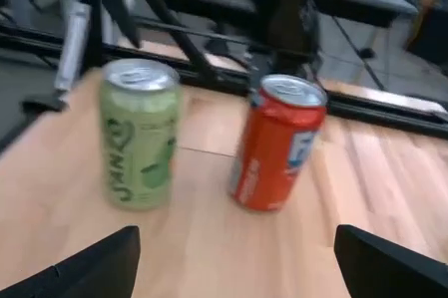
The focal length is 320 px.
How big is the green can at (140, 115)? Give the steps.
Physical span ≈ 13.0 cm
Edge pixels: (140, 59), (140, 208)
Span in pixels = 208 − 59 = 149 px
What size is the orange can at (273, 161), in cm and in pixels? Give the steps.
Physical span ≈ 12.7 cm
Edge pixels: (261, 210), (295, 77)
Span in pixels = √((295 − 261)² + (210 − 77)²) = 137 px
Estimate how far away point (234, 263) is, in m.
0.277
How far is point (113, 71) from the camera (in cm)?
24.5
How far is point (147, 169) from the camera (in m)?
0.269
